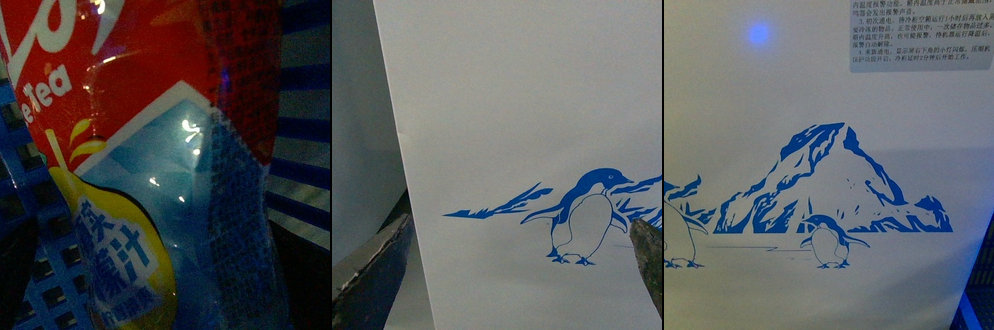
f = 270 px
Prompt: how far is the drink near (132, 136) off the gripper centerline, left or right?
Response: Best guess: 0.006 meters left.

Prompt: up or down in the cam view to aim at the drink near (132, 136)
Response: That's a move up.

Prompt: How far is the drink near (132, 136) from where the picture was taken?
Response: 0.056 meters or so.

